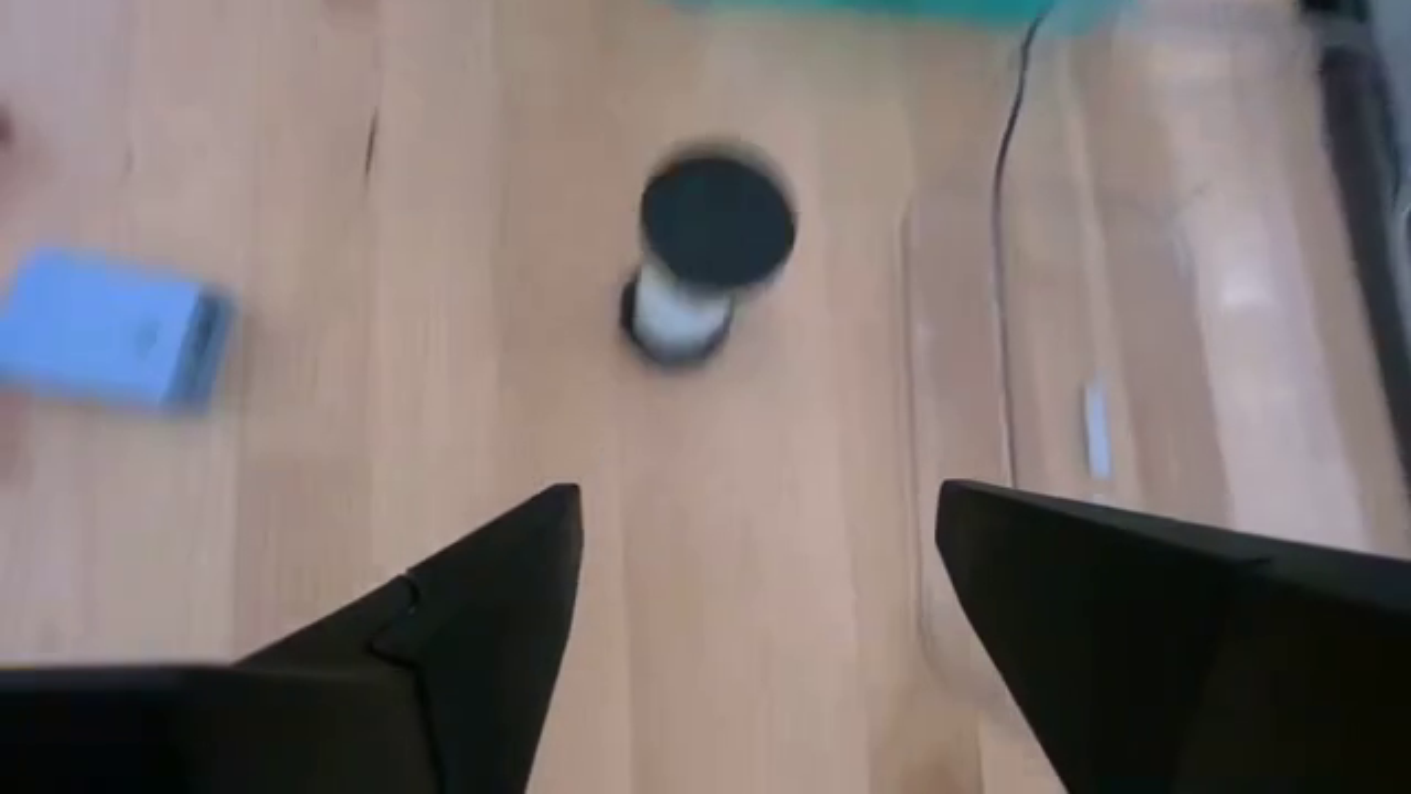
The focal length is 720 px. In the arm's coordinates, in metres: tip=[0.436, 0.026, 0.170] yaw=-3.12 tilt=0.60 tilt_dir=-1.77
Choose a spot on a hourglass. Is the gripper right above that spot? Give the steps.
Hourglass: pixel (706, 254)
Going straight down, the gripper lands at: (664, 538)
Offset right in the picture ~ 0.002 m
Offset up in the picture ~ 0.079 m
Picture right, in the arm's axes = (cos(yaw), sin(yaw)) = (cos(-3.12), sin(-3.12)) = (-1.000, -0.022)
Picture up, in the arm's axes = (-sin(yaw), cos(yaw)) = (0.022, -1.000)
Move = offset right * picture right + offset up * picture up = 0.002 * (-1.000, -0.022) + 0.079 * (0.022, -1.000) = (0.000, -0.079) m
Goal = tip + move = (0.436, 0.026) + (0.000, -0.079) = (0.436, -0.053) m
Distance to move = sqrt(0.000**2 + (-0.079)**2) = 0.079 m
Lined up (within 0.02 m)? 0.079 >= 0.02, so no
